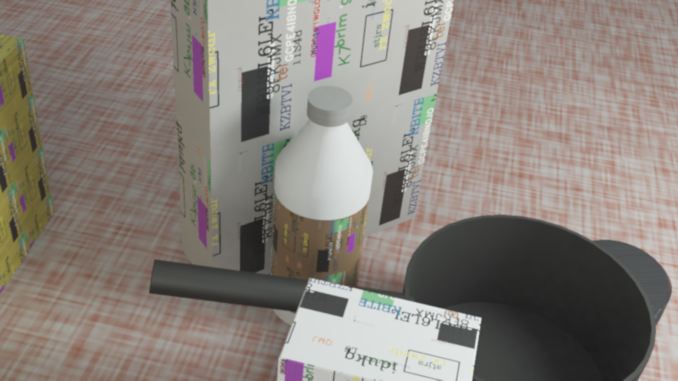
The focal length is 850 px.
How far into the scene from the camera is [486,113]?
0.916 metres

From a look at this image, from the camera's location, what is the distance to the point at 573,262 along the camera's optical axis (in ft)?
2.109

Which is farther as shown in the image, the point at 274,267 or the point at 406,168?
the point at 406,168

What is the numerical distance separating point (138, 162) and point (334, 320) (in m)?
0.405

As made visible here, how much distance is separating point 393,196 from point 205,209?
0.585ft

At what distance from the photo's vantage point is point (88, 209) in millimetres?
748

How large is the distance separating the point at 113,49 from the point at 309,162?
1.534 ft

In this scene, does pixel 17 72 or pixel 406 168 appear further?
pixel 406 168

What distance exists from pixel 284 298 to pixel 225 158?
0.117 meters

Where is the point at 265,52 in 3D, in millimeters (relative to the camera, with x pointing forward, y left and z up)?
(564, 49, 92)

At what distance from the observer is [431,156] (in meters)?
0.848

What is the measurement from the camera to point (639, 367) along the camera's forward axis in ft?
1.761

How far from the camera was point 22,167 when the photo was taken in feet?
2.180

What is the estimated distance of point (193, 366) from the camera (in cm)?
62.7

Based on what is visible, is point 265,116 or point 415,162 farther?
point 415,162

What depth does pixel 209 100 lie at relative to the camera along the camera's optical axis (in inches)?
22.15

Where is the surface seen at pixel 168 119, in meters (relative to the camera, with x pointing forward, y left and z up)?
(0.860, 0.173, 0.072)

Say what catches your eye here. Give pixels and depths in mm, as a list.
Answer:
- pot (499, 279): 679 mm
- bottle (321, 196): 576 mm
